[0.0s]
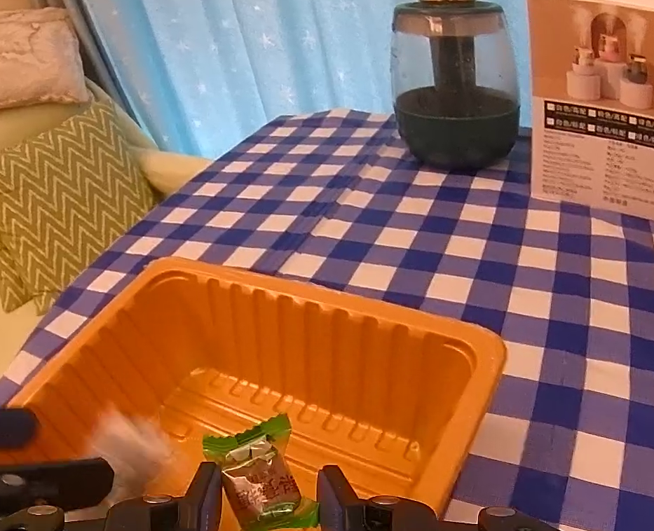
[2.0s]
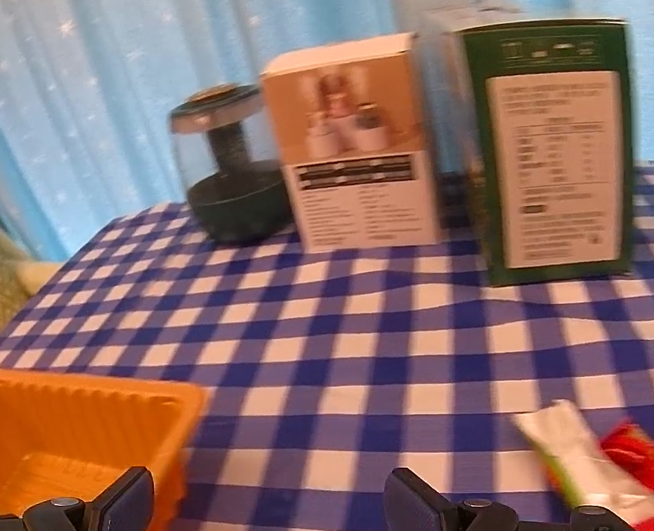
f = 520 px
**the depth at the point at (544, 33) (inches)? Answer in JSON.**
{"result_in": 12.0}

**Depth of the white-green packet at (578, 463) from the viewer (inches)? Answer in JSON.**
{"result_in": 9.2}

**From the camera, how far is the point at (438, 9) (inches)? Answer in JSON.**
{"result_in": 21.2}

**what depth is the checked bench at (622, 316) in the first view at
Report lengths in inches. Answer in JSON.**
{"result_in": 11.9}

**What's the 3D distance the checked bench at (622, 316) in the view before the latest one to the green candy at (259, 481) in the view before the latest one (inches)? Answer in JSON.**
{"result_in": 10.7}

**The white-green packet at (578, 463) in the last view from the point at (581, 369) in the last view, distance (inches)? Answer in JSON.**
{"result_in": 3.6}

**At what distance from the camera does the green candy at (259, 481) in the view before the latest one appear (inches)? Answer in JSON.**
{"result_in": 5.3}

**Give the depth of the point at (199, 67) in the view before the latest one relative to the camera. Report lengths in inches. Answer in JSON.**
{"result_in": 44.0}

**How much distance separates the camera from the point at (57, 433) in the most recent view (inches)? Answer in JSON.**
{"result_in": 12.8}

